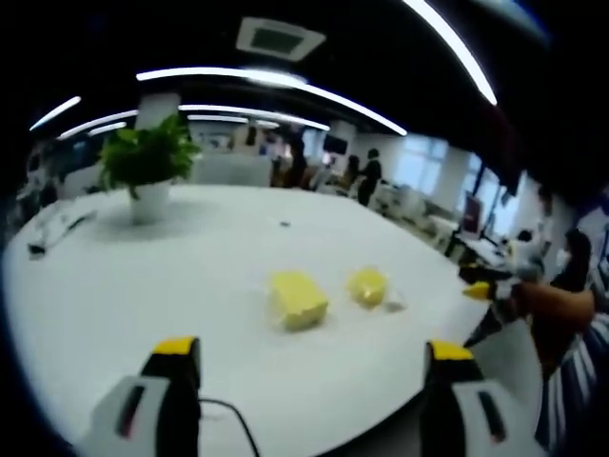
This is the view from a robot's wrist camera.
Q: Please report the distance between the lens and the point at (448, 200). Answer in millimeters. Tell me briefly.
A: The depth of the point at (448, 200) is 3664 mm.
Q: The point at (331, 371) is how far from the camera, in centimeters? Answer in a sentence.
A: The distance between the lens and the point at (331, 371) is 23.1 cm.
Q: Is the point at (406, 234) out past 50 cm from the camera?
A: Yes.
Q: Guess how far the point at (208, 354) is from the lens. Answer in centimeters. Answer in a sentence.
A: Looking through the camera, the point at (208, 354) is about 20.7 cm away.
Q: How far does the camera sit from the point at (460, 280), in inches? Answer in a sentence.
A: Along the camera's viewing axis, the point at (460, 280) is 23.2 in out.
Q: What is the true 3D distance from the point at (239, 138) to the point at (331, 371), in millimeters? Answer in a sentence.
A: The segment joining the point at (239, 138) and the point at (331, 371) has a length of 2770 mm.
